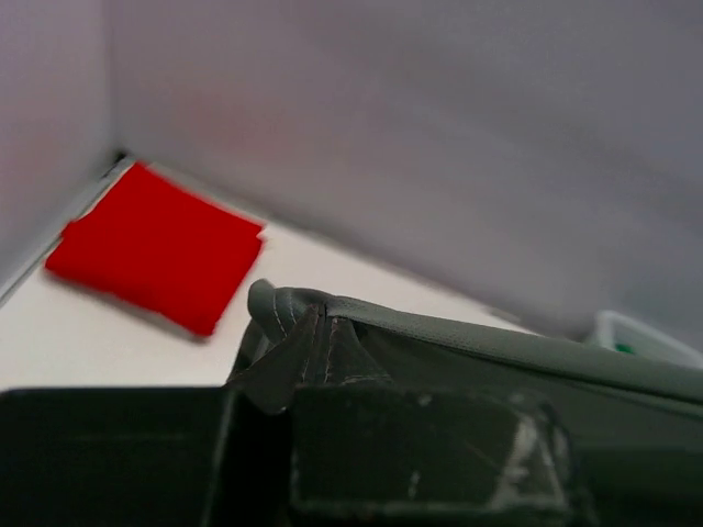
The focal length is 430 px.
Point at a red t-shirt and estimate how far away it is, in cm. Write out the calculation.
Location: (155, 247)
Opposite edges: (86, 215), (236, 291)
Size in pixels = √((236 - 86)² + (291 - 215)²) = 168 px
True size ≈ 23.6 cm
Distance from the camera = focal length · true size / size in pixels = 430 · 23.6 / 168 = 60.4 cm
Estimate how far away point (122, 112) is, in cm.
70.7
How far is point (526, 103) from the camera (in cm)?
56.2
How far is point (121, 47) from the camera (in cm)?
62.1
